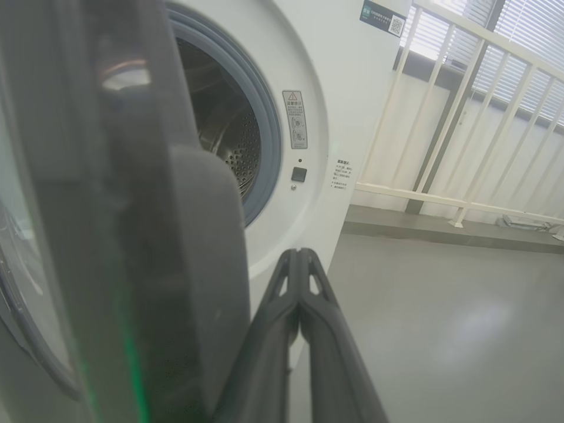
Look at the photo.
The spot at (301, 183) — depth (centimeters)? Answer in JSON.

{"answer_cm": 46.8}

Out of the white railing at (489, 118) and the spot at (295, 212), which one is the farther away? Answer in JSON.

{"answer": "white railing at (489, 118)"}

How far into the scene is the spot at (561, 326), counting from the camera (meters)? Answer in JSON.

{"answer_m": 1.009}

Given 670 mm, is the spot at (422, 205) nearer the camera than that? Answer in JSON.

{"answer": false}

